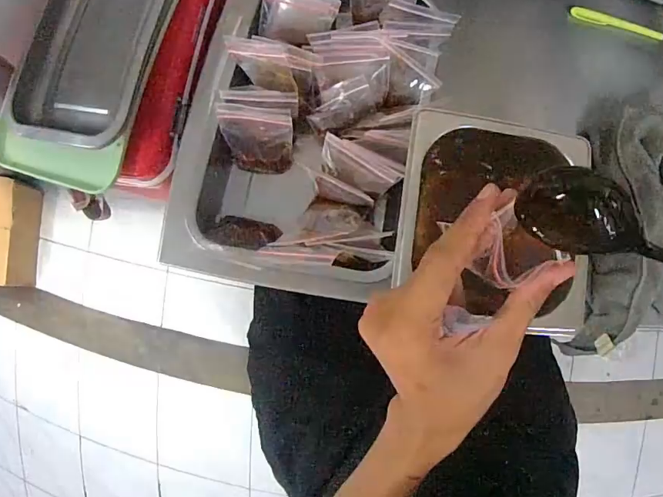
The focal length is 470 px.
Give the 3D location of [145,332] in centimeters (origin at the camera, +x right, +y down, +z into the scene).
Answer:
(-55.1, 25.0, 129.6)

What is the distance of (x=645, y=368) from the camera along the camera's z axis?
3.798 feet

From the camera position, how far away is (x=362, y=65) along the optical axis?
1.359ft

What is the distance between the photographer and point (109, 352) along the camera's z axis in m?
1.320

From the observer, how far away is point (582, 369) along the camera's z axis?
3.802 ft

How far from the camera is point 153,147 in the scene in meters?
0.473

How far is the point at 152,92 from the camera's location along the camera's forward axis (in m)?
0.466

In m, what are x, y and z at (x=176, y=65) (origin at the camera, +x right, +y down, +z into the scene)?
(-0.178, -0.187, 0.469)

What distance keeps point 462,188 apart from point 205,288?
1039 millimetres

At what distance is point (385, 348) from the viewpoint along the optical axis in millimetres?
222

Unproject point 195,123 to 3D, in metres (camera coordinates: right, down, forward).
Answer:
(-0.145, -0.121, 0.464)

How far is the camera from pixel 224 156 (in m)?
0.449

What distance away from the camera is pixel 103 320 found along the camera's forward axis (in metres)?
1.305
